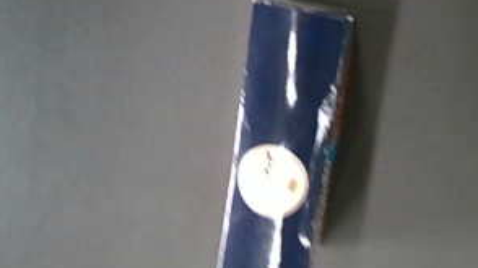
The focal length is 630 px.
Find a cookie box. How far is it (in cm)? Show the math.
Position in the image: (282, 169)
Endpoints: (231, 162), (329, 177)
Apparent size = √((329 - 231)² + (177 - 162)²) = 99 px
Real size ≈ 4.3 cm
Depth = focal length · real size / apparent size = 630 · 4.3 / 99 = 27.4 cm
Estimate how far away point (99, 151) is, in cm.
40.6
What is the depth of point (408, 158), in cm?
38.9
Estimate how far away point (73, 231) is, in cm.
41.7
